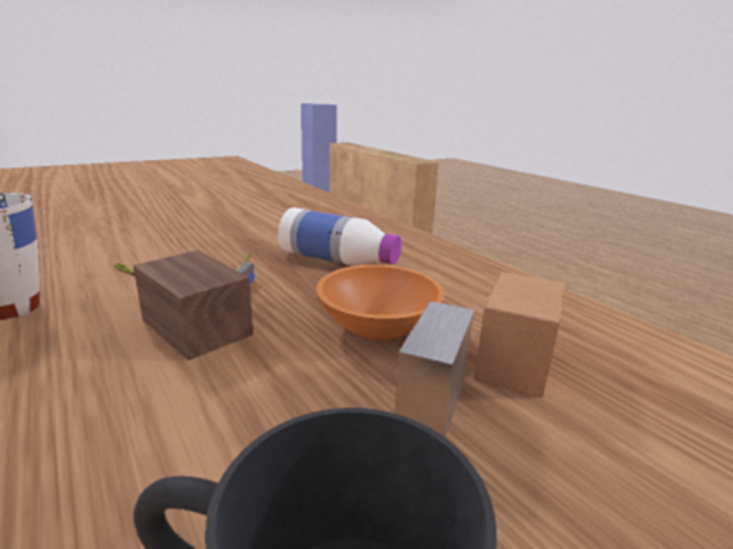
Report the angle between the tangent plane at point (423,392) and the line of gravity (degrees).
0
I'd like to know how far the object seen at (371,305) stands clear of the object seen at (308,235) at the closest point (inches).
2.2
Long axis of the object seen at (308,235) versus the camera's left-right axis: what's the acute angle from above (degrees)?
26
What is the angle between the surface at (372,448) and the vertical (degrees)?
4
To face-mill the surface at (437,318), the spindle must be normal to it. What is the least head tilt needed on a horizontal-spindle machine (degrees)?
90
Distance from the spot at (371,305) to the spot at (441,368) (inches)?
6.3
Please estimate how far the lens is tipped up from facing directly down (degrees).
67
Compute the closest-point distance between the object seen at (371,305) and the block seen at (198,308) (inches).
1.9
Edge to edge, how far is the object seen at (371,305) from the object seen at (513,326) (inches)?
1.4
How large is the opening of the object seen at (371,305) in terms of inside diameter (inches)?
3.5
